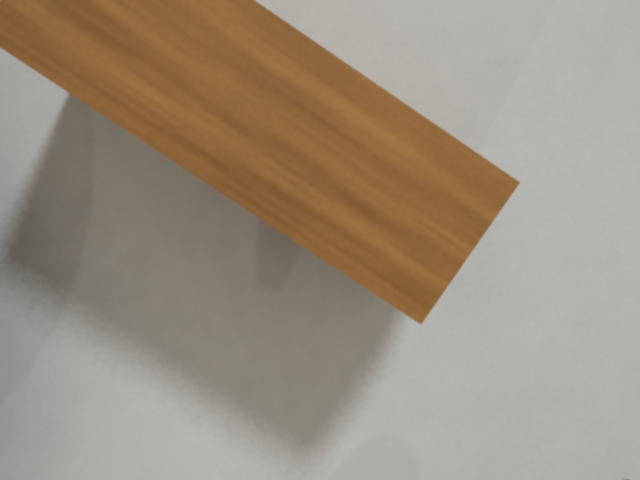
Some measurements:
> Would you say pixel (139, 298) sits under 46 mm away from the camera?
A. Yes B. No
B. No
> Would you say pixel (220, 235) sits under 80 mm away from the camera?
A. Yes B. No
B. No
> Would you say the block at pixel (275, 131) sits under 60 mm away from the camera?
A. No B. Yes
A. No
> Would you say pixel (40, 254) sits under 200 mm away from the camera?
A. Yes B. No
A. Yes
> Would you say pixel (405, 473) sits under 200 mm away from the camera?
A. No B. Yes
B. Yes
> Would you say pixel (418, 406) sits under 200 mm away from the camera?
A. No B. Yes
B. Yes
